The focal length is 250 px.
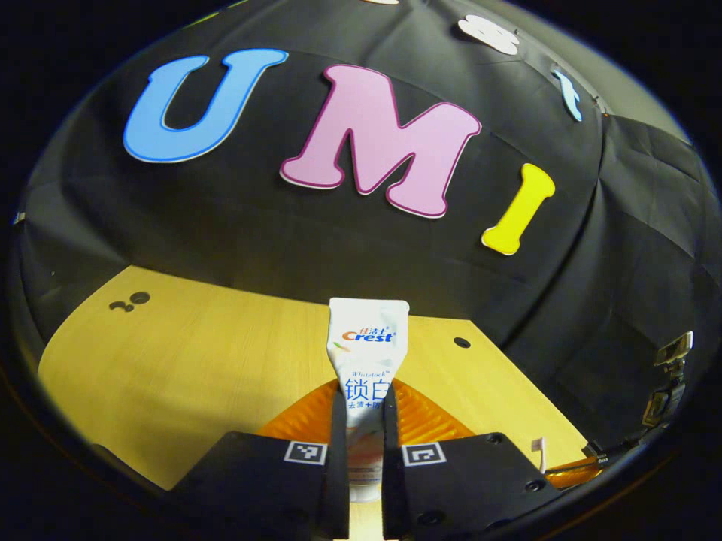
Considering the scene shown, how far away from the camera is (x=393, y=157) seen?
41.5 cm

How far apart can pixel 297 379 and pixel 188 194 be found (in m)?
0.46

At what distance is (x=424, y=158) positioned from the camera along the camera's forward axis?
1.390 feet

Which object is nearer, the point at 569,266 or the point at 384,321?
the point at 384,321

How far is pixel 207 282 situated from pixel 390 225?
0.47m

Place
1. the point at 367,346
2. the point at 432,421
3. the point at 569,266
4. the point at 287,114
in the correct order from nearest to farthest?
1. the point at 432,421
2. the point at 367,346
3. the point at 287,114
4. the point at 569,266

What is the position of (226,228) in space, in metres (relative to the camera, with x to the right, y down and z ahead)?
(-0.281, -0.100, 0.440)

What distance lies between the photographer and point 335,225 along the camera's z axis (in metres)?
0.48

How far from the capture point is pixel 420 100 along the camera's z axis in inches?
13.76

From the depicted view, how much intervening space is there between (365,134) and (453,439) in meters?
0.48

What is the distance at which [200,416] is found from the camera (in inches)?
8.73

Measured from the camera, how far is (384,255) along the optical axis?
544 mm

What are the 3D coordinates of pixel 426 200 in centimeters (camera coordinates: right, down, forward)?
(13.7, -16.8, 47.8)

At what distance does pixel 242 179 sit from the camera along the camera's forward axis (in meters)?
0.39

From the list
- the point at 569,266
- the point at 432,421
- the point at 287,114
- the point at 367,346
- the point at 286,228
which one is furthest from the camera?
the point at 569,266

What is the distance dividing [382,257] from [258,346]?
1.126ft

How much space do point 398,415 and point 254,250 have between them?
480mm

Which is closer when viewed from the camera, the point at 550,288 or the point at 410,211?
the point at 410,211

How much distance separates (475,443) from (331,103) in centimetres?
50.6

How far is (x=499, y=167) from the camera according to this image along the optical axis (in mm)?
451

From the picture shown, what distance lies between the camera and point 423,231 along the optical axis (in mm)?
520

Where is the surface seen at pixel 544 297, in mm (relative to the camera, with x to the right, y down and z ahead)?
(675, 107, 697)

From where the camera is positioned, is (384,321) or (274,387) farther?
(274,387)
